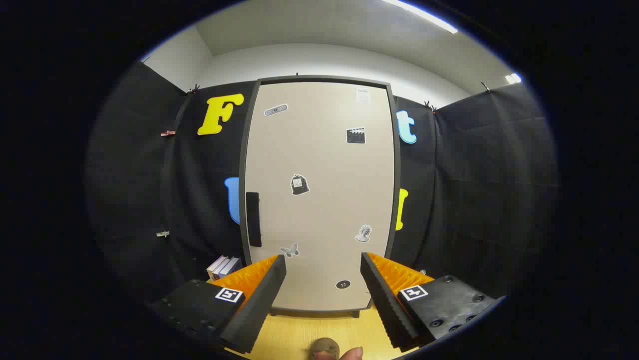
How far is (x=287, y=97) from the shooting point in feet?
1.13

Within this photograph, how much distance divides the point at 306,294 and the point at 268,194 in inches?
13.78

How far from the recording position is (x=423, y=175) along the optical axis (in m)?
0.89

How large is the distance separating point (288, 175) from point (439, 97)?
1673 mm

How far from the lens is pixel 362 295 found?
387 millimetres

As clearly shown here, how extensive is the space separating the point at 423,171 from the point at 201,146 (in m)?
1.32

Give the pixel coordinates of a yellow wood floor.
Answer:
[299,335]

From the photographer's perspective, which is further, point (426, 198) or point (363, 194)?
point (426, 198)

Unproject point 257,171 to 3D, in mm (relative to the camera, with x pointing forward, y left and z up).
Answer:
(348, 149, 38)

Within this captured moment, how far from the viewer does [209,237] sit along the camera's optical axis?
687 mm

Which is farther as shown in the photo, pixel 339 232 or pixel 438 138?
pixel 438 138

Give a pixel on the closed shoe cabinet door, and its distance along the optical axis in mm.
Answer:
(320, 200), 357 mm

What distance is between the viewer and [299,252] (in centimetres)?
36.2

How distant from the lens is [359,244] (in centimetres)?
36.6

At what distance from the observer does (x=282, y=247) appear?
1.176ft

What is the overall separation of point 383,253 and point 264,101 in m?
0.54

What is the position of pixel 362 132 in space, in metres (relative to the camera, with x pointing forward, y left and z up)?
(0.353, -0.089, 0.144)

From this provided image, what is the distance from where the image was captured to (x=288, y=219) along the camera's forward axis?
0.36m
